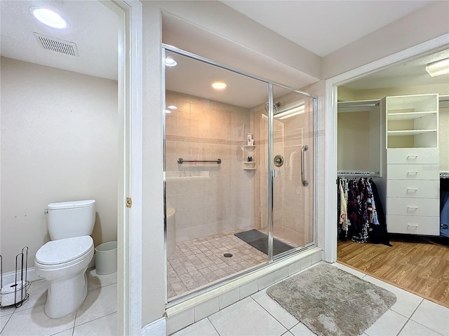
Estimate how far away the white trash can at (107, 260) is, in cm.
190.0
